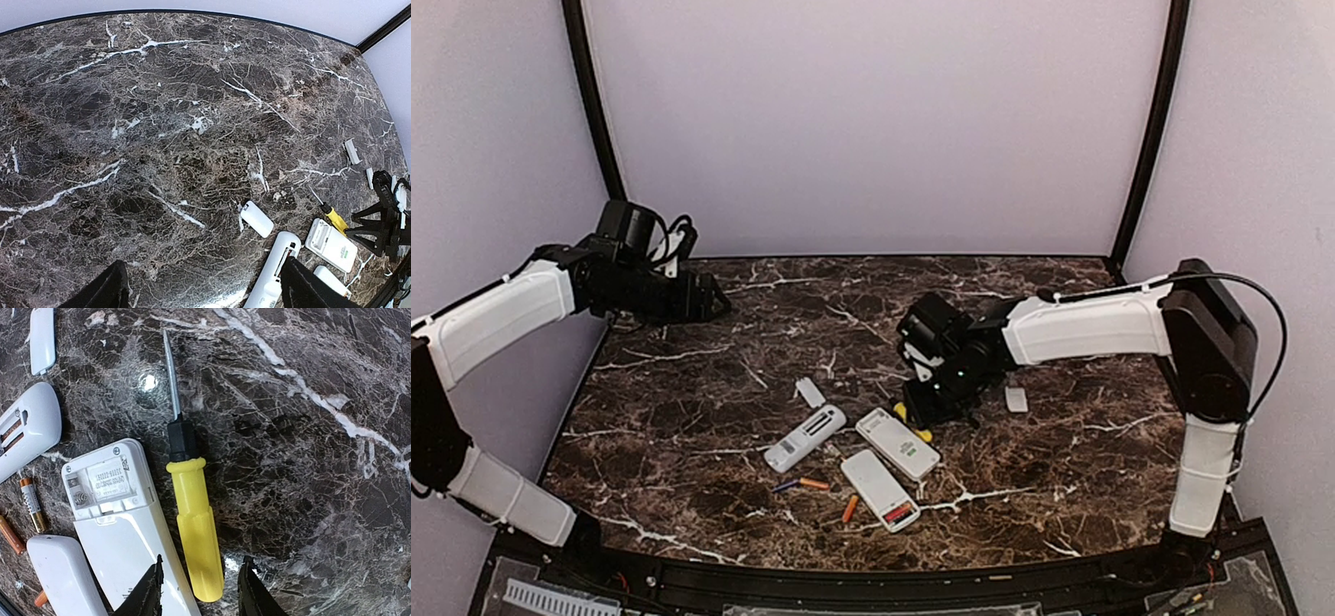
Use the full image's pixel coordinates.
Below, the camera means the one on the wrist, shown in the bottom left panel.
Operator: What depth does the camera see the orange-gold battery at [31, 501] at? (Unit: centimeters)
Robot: 12.7 cm
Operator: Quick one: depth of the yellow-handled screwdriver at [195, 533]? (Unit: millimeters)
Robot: 101 mm
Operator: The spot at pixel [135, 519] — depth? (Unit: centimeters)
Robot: 10.5 cm
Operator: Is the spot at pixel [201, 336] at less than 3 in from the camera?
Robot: No
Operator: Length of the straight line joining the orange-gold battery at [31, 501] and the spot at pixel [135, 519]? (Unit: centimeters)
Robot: 9.7 cm
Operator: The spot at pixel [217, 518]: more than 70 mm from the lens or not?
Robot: Yes
